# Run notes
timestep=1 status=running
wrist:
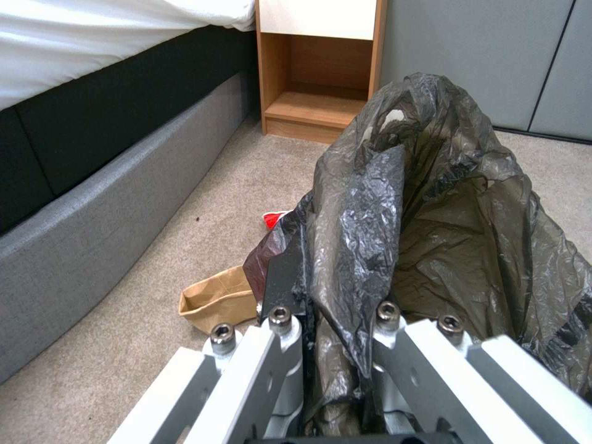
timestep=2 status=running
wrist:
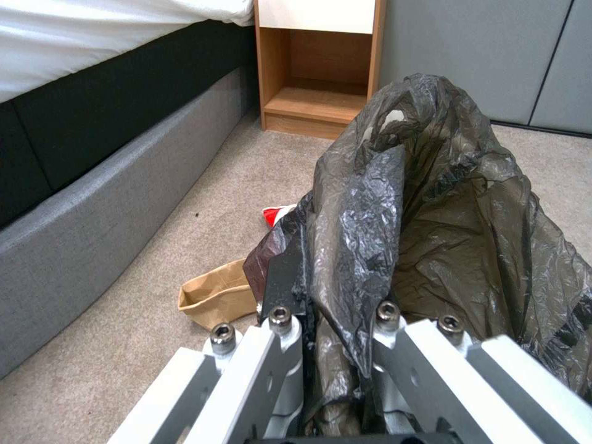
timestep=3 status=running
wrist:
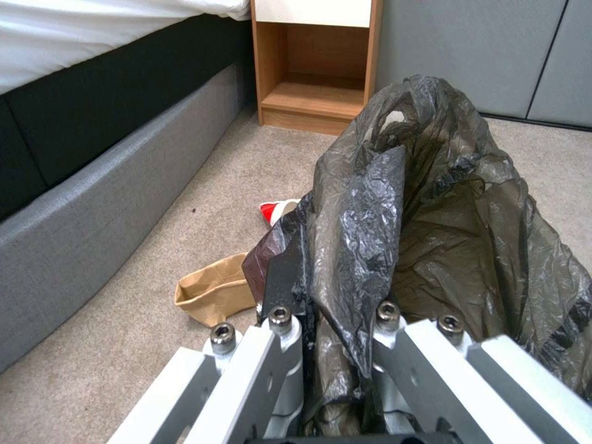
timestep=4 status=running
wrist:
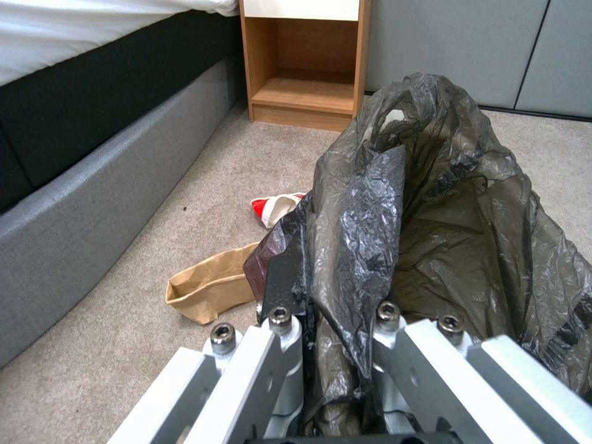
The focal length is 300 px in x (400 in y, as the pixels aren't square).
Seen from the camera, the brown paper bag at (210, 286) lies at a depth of 55 cm.
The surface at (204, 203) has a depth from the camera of 83 cm.
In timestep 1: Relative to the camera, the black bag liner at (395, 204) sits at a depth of 13 cm.
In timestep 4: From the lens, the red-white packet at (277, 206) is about 71 cm away.
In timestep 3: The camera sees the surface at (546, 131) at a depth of 106 cm.
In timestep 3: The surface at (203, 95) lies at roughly 90 cm from the camera.
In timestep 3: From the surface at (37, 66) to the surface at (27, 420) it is 42 cm.
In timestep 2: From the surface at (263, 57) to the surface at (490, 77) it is 81 cm.
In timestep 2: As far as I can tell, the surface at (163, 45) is 67 cm from the camera.
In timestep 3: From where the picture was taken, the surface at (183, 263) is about 70 cm away.
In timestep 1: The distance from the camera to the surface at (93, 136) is 56 cm.
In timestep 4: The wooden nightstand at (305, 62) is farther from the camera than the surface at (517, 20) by 31 cm.
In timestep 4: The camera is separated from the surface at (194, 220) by 79 cm.
